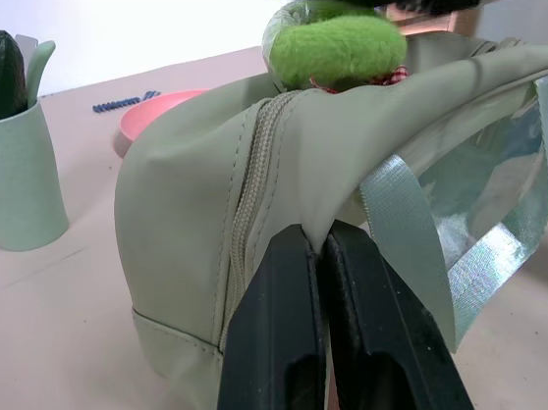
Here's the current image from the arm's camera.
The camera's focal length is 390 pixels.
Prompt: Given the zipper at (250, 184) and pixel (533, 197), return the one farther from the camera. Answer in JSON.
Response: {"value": "pixel (533, 197)"}

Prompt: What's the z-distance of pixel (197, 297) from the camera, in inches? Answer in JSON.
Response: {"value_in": 5.3}

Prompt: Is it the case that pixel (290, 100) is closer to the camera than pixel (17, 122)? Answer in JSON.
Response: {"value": true}

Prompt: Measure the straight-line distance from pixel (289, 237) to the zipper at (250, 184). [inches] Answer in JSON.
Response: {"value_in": 1.3}

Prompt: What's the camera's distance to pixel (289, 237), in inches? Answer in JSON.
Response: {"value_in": 3.3}

